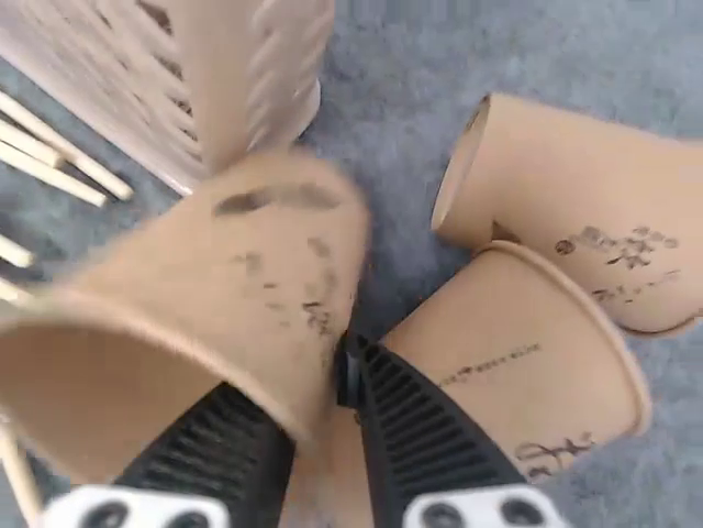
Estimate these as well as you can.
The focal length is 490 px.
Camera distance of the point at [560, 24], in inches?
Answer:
9.5
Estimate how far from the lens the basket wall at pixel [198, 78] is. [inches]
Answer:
4.2
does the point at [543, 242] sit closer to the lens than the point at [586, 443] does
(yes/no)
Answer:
no
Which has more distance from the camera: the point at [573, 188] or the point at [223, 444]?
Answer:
point at [573, 188]
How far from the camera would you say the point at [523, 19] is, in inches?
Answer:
9.3
